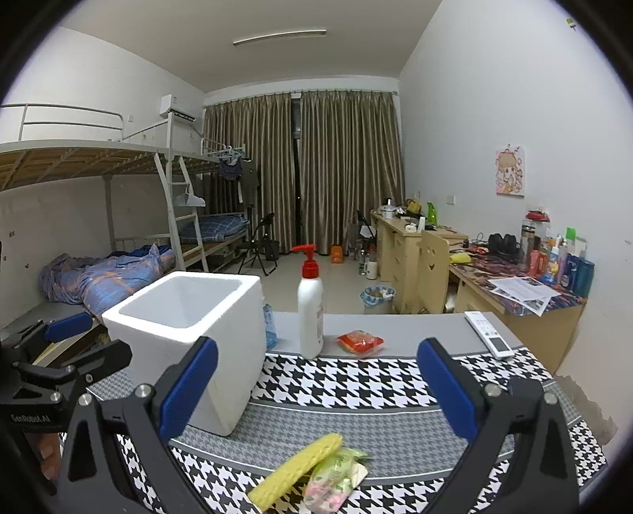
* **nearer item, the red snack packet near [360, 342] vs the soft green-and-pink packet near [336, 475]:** the soft green-and-pink packet
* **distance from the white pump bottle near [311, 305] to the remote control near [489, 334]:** 15.2 inches
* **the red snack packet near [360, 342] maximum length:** 3.3 inches
